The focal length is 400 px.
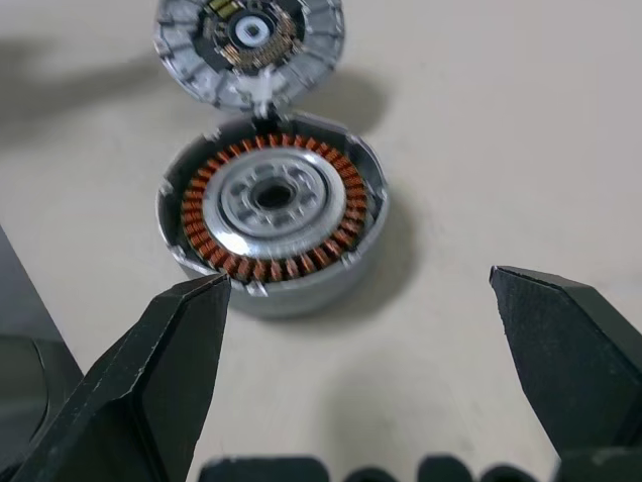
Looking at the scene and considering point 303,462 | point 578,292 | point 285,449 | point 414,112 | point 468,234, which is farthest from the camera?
point 414,112

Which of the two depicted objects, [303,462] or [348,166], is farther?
[348,166]

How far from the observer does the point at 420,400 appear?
13.7cm

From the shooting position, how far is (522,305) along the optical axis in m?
0.09

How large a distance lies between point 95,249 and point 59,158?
69mm

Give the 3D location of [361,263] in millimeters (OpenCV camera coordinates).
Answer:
(16, 9, 150)

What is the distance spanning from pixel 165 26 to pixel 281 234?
0.12 m

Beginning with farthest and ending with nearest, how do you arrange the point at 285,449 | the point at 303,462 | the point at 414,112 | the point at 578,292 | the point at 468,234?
the point at 414,112
the point at 468,234
the point at 285,449
the point at 578,292
the point at 303,462

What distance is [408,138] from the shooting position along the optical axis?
0.20 meters

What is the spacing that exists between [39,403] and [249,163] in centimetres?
25.1

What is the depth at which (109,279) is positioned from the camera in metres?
0.17

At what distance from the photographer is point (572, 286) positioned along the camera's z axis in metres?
0.08

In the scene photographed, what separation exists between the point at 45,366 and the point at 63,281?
6.94 inches

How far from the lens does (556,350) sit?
0.249 ft

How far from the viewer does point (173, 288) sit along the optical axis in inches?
3.33

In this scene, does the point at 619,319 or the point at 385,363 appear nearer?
the point at 619,319

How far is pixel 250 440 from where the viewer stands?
0.438ft

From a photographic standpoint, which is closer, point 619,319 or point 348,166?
point 619,319

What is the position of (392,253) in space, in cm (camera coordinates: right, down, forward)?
(3.0, 0.5, 16.9)

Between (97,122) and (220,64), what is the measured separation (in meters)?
0.09

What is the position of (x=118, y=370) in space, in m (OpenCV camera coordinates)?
(-0.031, 0.020, 0.060)

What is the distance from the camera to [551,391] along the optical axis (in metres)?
0.08

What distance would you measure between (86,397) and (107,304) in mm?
119
